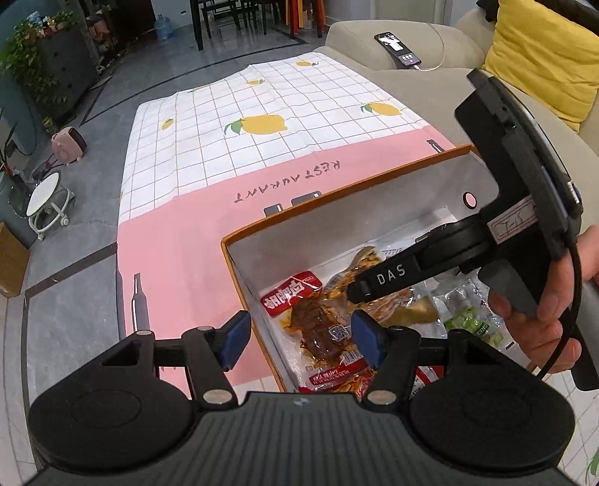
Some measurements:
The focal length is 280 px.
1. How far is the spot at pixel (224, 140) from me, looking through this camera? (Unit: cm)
About 47.4cm
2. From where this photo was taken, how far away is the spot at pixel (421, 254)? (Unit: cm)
About 13.0cm
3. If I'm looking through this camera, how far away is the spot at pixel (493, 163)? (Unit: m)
About 0.110m
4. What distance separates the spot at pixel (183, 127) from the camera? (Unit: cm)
About 52.3cm
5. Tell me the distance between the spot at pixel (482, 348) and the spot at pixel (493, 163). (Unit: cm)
About 9.1cm
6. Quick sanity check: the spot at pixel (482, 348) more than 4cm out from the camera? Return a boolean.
True
